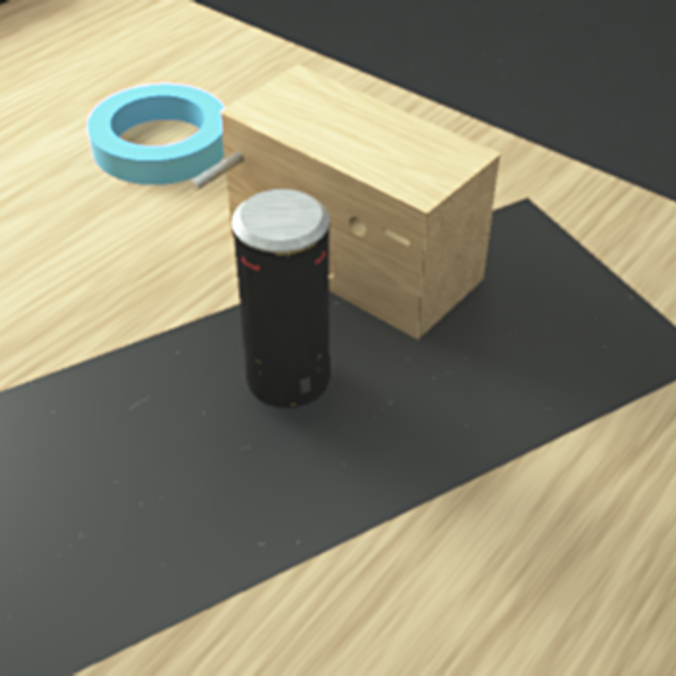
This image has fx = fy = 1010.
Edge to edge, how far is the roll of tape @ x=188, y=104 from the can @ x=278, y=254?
21 centimeters
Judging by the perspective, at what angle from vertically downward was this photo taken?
45°
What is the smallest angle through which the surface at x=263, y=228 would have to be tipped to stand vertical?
89°
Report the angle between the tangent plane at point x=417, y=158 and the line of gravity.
90°
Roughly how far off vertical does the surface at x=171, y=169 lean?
0°
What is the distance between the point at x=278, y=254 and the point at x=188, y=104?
35 centimeters
